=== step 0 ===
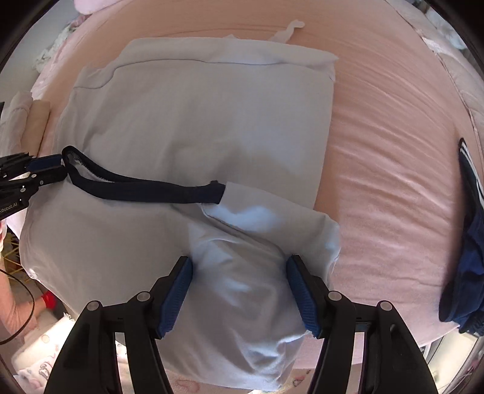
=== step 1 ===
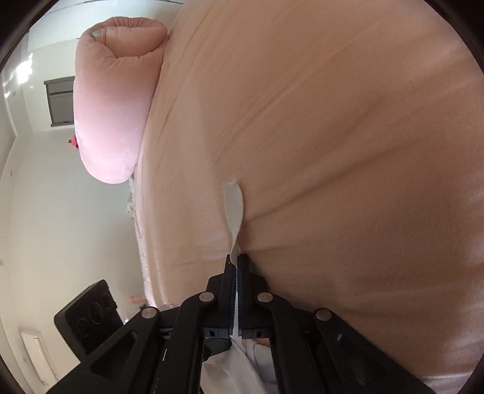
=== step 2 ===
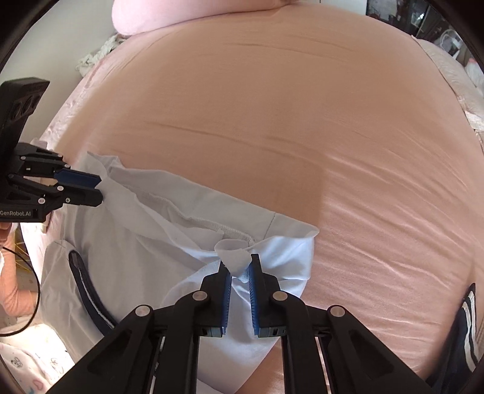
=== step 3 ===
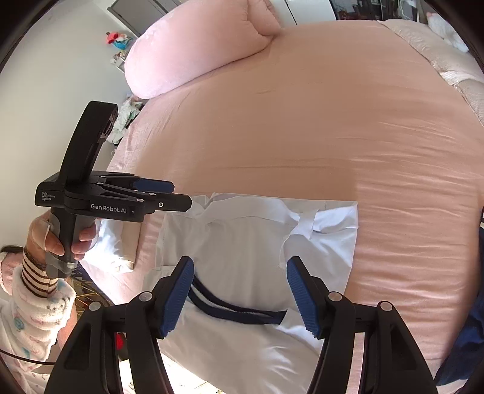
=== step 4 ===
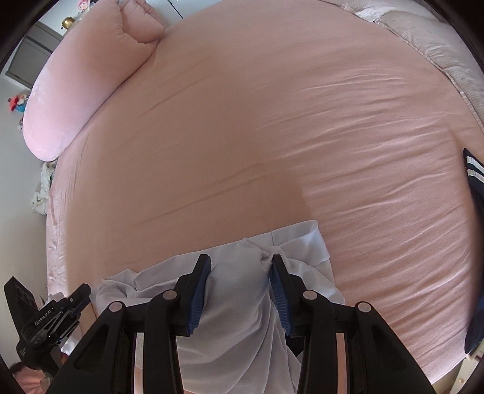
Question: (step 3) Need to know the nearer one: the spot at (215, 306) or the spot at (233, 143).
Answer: For the spot at (215, 306) versus the spot at (233, 143), closer to the camera is the spot at (215, 306).

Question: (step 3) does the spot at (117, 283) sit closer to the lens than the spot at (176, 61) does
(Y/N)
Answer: Y

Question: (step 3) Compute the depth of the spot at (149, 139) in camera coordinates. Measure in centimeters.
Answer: Along the camera's viewing axis, the spot at (149, 139) is 65.7 centimeters out.

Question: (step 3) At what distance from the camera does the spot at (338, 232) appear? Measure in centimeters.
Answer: The range from the camera to the spot at (338, 232) is 21.3 centimeters.

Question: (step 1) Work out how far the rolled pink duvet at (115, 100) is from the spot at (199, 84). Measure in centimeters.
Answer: The straight-line distance between the rolled pink duvet at (115, 100) and the spot at (199, 84) is 56.5 centimeters.

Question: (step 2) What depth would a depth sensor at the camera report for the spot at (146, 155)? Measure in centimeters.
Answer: Seen from the camera, the spot at (146, 155) lies at a depth of 20.6 centimeters.

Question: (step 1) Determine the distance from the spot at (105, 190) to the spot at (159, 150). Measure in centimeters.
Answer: The Euclidean distance from the spot at (105, 190) to the spot at (159, 150) measures 231.6 centimeters.

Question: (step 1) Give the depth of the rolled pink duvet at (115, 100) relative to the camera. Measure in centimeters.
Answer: The rolled pink duvet at (115, 100) is at a depth of 45.7 centimeters.

